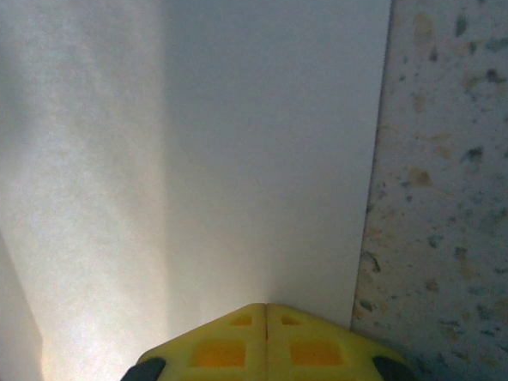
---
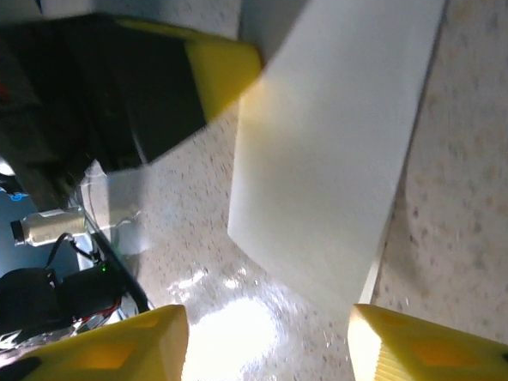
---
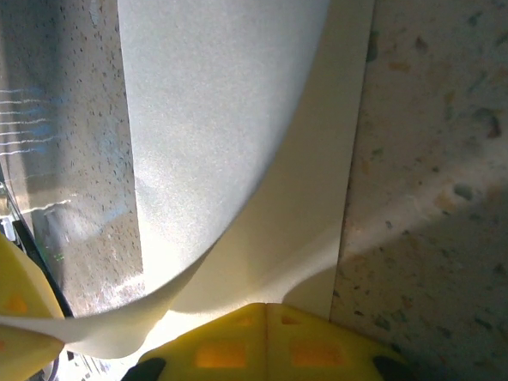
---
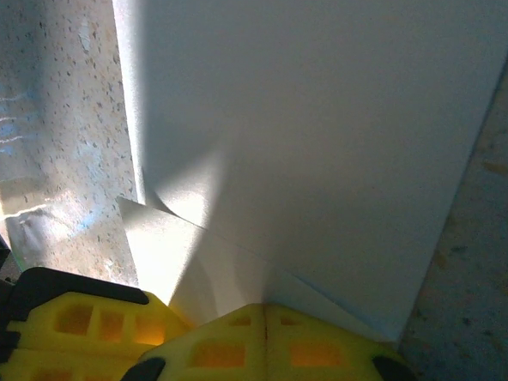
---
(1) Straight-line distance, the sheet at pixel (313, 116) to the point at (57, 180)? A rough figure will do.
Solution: 173 mm
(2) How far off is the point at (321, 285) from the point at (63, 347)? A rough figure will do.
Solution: 75 mm
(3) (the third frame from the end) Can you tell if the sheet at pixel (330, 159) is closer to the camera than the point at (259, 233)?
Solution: yes
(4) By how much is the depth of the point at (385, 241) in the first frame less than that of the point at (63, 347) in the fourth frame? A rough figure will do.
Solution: 32 mm
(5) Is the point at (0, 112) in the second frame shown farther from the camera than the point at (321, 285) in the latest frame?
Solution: yes
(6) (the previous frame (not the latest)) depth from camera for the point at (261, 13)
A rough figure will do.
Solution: 71 mm
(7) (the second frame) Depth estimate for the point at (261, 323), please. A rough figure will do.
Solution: 209 mm
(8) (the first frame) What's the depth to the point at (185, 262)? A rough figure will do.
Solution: 114 mm
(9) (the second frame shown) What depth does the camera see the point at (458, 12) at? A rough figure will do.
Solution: 93 mm
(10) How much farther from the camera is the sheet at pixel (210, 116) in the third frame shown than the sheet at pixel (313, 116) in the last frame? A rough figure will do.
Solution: 26 mm
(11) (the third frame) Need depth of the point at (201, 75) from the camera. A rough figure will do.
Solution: 90 mm
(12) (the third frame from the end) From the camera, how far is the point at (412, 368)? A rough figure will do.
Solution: 59 mm
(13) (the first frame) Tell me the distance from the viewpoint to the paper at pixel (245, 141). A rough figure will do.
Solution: 83 mm
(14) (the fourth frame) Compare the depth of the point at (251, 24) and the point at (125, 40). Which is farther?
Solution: the point at (125, 40)
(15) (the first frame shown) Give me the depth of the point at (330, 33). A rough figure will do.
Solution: 60 mm
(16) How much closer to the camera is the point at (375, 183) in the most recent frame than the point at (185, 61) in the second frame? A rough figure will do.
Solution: 72 mm
